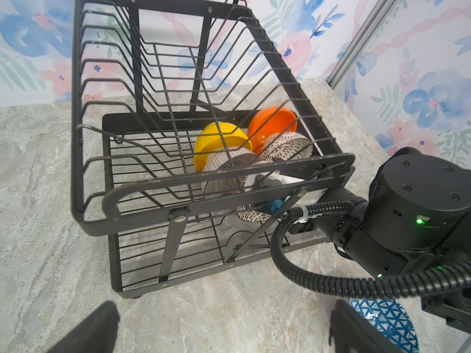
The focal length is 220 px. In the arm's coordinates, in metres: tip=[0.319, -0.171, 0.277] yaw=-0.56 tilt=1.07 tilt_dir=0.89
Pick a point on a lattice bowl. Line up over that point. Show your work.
Lattice bowl: pixel (289, 146)
Going straight down, the gripper lands at: (179, 334)
Error right in the picture ≈ 0.161 m
Error up in the picture ≈ 0.266 m
Picture right, in the arm's axes = (cos(yaw), sin(yaw)) = (cos(-0.56), sin(-0.56)) = (0.847, -0.531)
Picture up, in the arm's axes = (-sin(yaw), cos(yaw)) = (0.531, 0.847)
Move = error right × picture right + error up × picture up = 0.161 × (0.847, -0.531) + 0.266 × (0.531, 0.847) = (0.278, 0.140) m
New position = tip + move = (0.319, -0.171) + (0.278, 0.140) = (0.597, -0.031) m
Length of the move = √(0.278² + 0.140²) = 0.311 m
Lined up already (within 0.02 m)? 0.311 ≥ 0.02, so no
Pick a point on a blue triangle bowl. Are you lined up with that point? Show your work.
Blue triangle bowl: pixel (388, 325)
Going straight down, the gripper lands at: (179, 334)
Error right in the picture ≈ 0.340 m
Error up in the picture ≈ 0.011 m
Picture right, in the arm's axes = (cos(yaw), sin(yaw)) = (cos(-0.56), sin(-0.56)) = (0.847, -0.531)
Picture up, in the arm's axes = (-sin(yaw), cos(yaw)) = (0.531, 0.847)
Move = error right × picture right + error up × picture up = 0.340 × (0.847, -0.531) + 0.011 × (0.531, 0.847) = (0.294, -0.171) m
New position = tip + move = (0.319, -0.171) + (0.294, -0.171) = (0.613, -0.342) m
Length of the move = √(0.294² + (-0.171)²) = 0.340 m
Lined up (within 0.02 m)? 0.340 ≥ 0.02, so no
